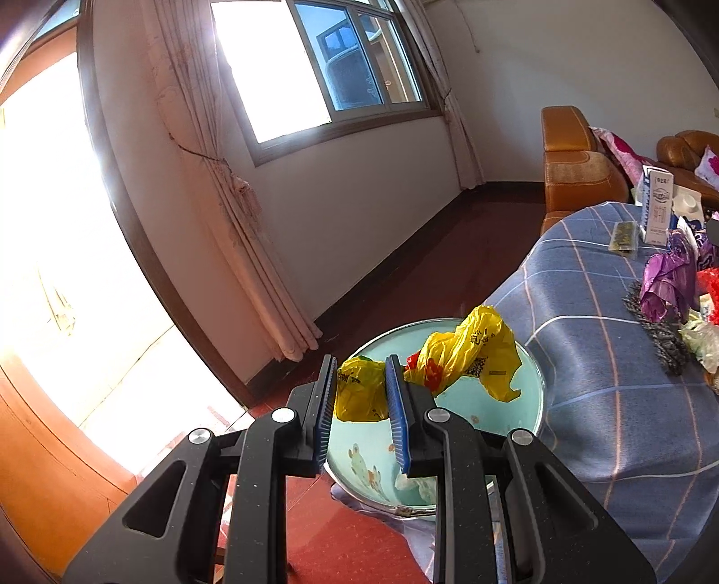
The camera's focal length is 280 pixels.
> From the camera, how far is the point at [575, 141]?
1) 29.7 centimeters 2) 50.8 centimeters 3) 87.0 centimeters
3
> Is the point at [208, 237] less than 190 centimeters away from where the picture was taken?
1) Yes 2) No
1
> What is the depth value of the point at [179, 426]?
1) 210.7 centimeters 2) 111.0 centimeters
2
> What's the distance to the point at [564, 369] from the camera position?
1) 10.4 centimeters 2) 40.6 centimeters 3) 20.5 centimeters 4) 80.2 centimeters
3
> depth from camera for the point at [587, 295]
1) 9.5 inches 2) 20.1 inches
1
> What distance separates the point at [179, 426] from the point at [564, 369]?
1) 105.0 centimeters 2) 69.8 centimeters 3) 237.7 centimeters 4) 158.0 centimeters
4
